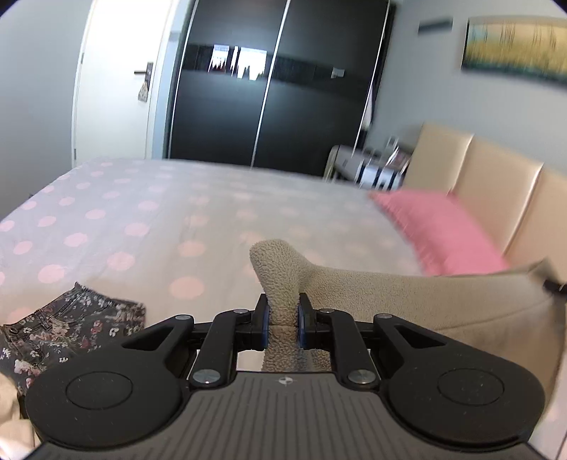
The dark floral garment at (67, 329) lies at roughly 274 mm from the camera.
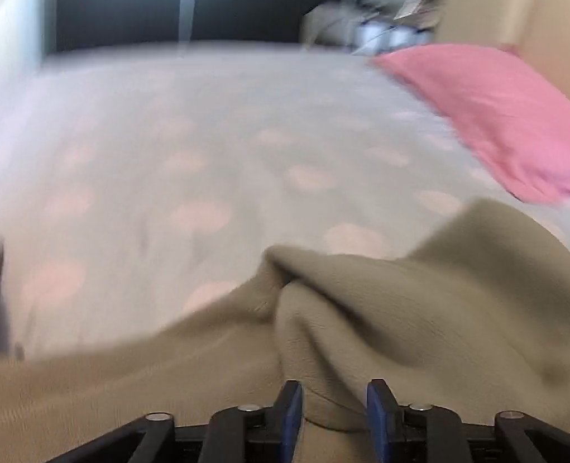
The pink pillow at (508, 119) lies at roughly 737 mm from the camera.
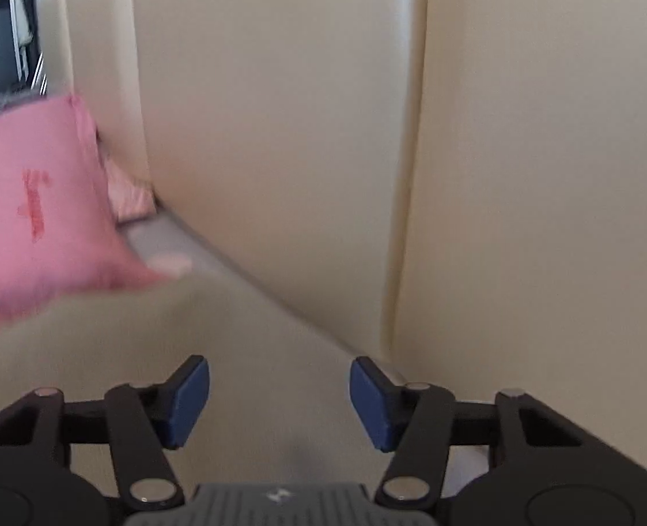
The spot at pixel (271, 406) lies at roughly 234 mm from the camera.
